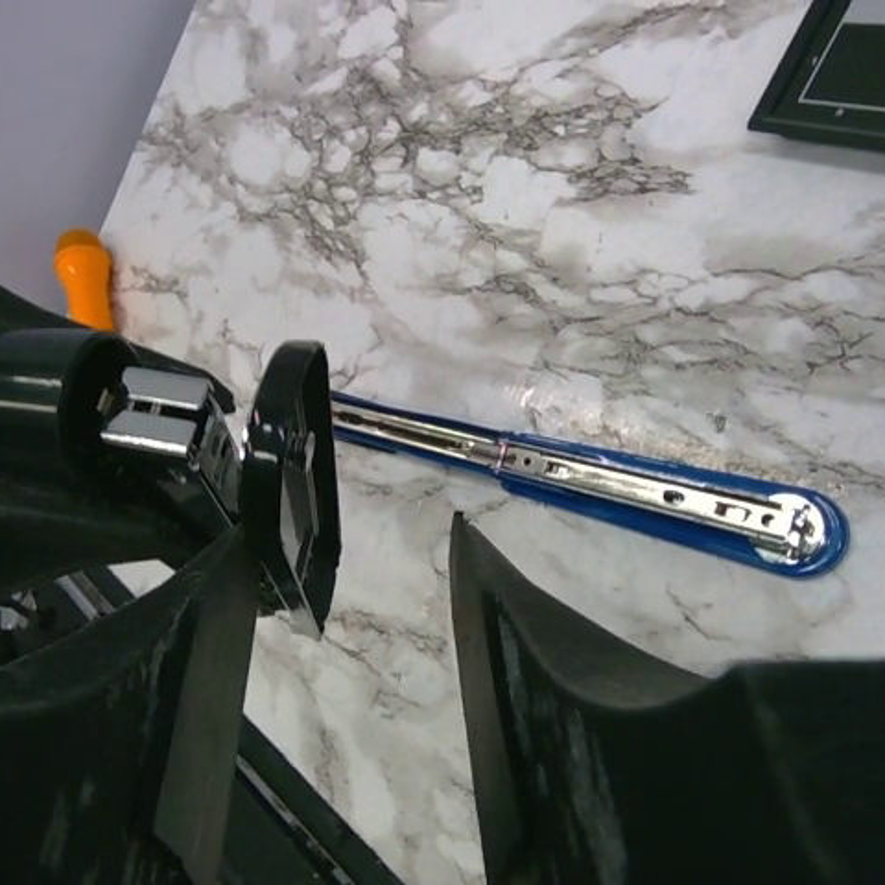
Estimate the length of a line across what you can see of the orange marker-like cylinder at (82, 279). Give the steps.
Physical span ≈ 4.0 cm
Endpoints: (62, 280), (110, 278)
Span in the image = √((110 - 62)² + (280 - 278)²) = 48 px
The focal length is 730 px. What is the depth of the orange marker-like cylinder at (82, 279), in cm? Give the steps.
Distance from the camera = focal length × physical span / span in the image = 730 × 4.0 / 48 = 60.8 cm
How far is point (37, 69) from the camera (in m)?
0.64
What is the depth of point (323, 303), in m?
0.49
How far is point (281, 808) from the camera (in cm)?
42.2
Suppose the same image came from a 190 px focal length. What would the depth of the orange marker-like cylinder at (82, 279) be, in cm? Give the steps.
Distance from the camera = focal length × physical span / span in the image = 190 × 4.0 / 48 = 15.8 cm
